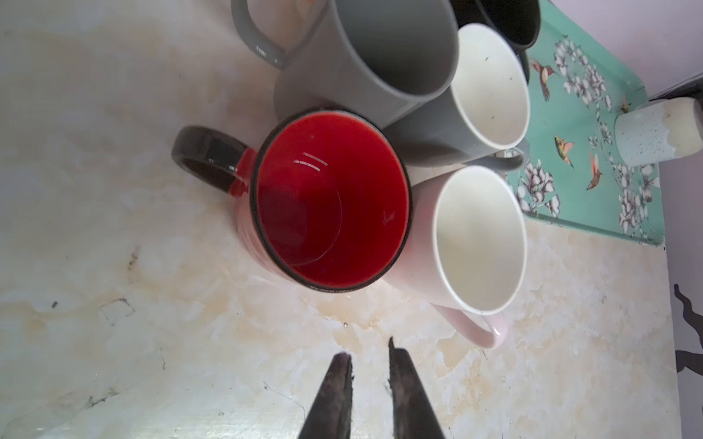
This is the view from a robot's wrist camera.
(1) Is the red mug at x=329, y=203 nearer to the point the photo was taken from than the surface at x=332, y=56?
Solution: nope
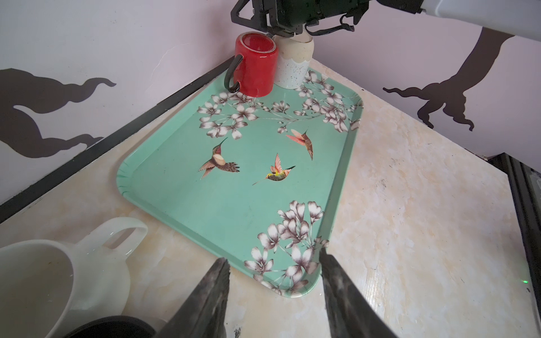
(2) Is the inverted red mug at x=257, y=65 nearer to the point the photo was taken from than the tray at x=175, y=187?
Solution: nope
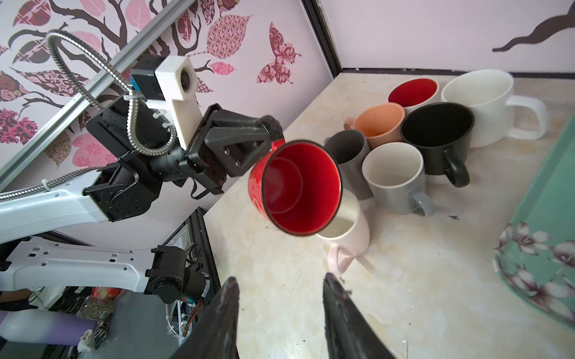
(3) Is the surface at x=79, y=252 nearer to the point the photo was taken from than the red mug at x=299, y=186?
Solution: nope
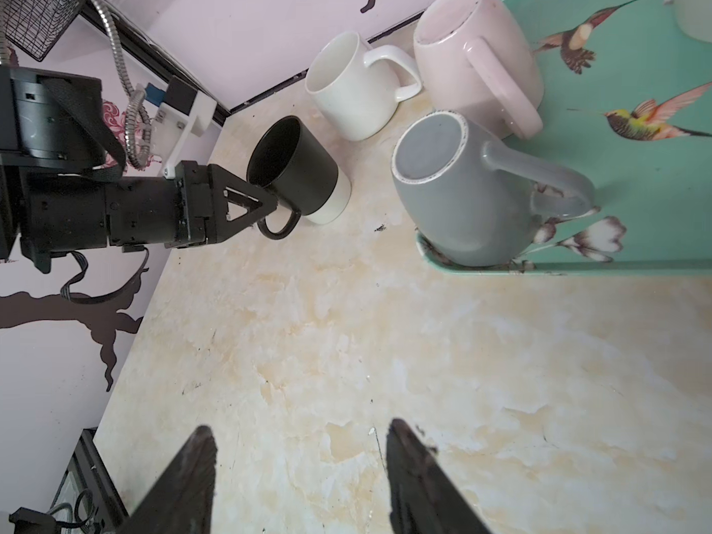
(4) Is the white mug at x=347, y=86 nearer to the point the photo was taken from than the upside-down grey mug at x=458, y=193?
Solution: nope
